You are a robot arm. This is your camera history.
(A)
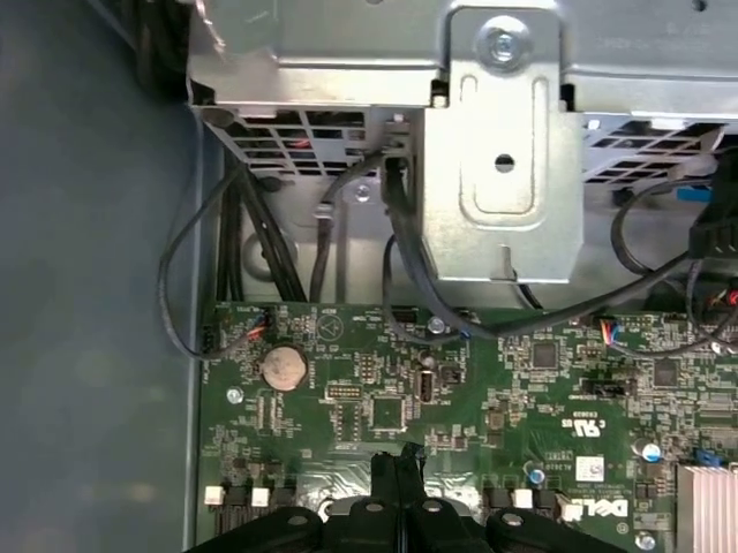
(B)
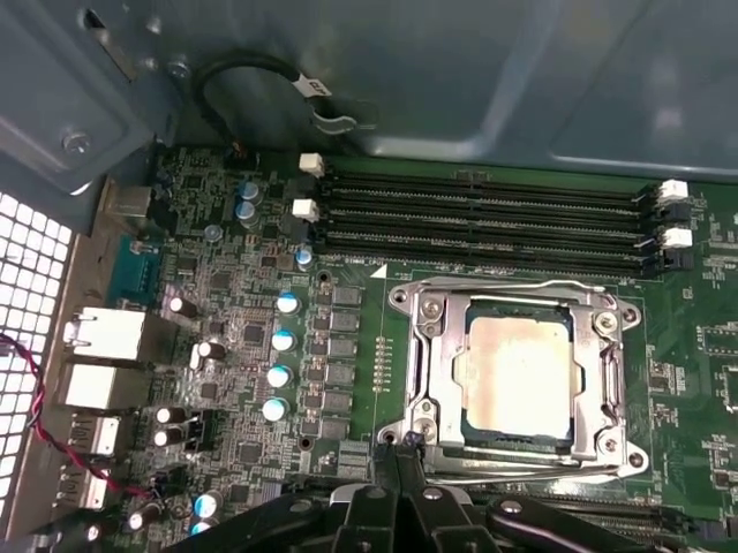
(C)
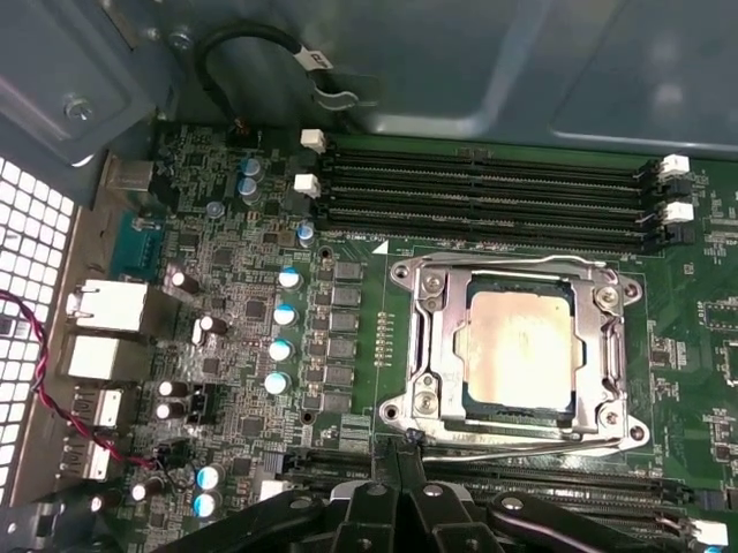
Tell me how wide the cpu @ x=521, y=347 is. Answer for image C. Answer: 1.8 inches.
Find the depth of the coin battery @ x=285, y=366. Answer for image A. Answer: 8.3 inches.
